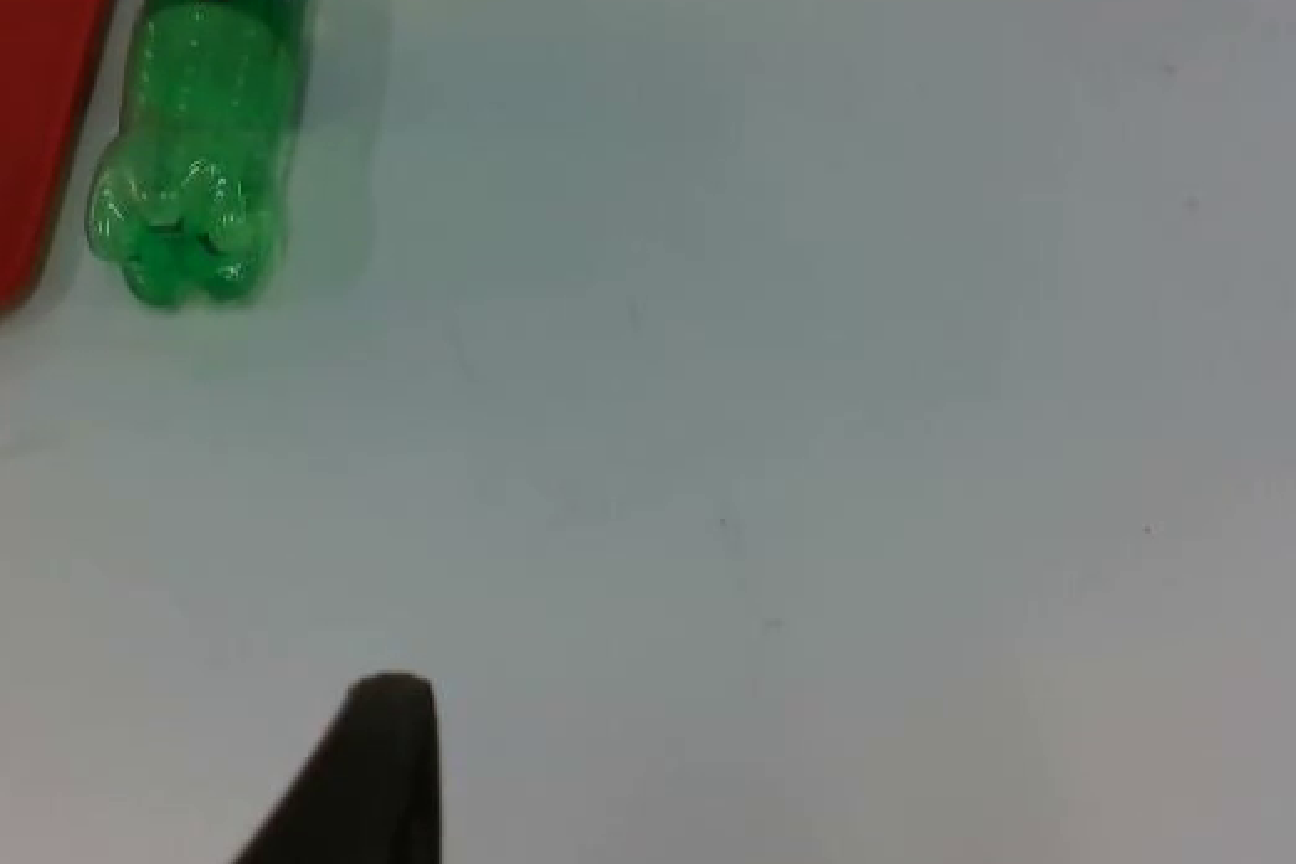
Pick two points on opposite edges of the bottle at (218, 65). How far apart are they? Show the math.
Actual size ≈ 5.9 cm
Opposite edges: (129, 55), (299, 75)
Apparent size = sqrt((299 - 129)^2 + (75 - 55)^2) = 171 px
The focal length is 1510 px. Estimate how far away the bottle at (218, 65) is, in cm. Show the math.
Depth = focal length * actual size / apparent size = 1510 * 5.9 / 171 = 52.1 cm
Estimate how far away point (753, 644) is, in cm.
42.5
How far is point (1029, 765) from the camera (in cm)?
39.9
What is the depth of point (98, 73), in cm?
59.3
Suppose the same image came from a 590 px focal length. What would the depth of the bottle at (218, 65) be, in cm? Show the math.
Depth = focal length * actual size / apparent size = 590 * 5.9 / 171 = 20.4 cm
